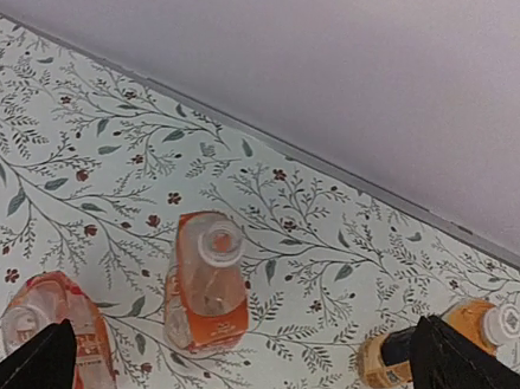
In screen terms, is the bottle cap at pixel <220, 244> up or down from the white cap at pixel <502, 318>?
up

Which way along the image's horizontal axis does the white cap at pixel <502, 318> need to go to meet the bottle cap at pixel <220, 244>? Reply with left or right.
left

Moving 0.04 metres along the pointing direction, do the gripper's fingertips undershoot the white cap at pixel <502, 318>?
yes

